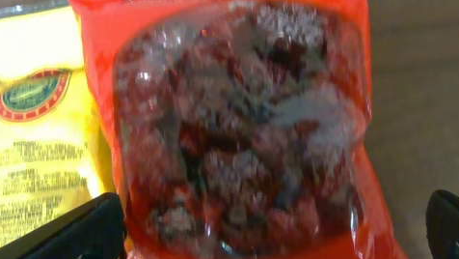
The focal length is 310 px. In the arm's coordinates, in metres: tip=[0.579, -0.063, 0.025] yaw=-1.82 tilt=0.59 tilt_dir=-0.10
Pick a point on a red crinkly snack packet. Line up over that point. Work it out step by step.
Red crinkly snack packet: at (244, 123)
Going straight down, the gripper lands at: (269, 217)
Offset right in the image ≈ -0.008 m
Offset up in the image ≈ 0.028 m
Image right, in the arm's axes = (cos(yaw), sin(yaw)) = (cos(-1.82), sin(-1.82)) = (-0.247, -0.969)
Image up, in the arm's axes = (-sin(yaw), cos(yaw)) = (0.969, -0.247)
Move = offset right × image right + offset up × image up = -0.008 × (-0.247, -0.969) + 0.028 × (0.969, -0.247) = (0.029, 0.001) m
New position = tip + move = (0.579, -0.063) + (0.029, 0.001) = (0.608, -0.062) m
Distance to move = √(0.029² + 0.001²) = 0.029 m
Lined up before the move (within 0.02 m)? 0.029 ≥ 0.02, so no
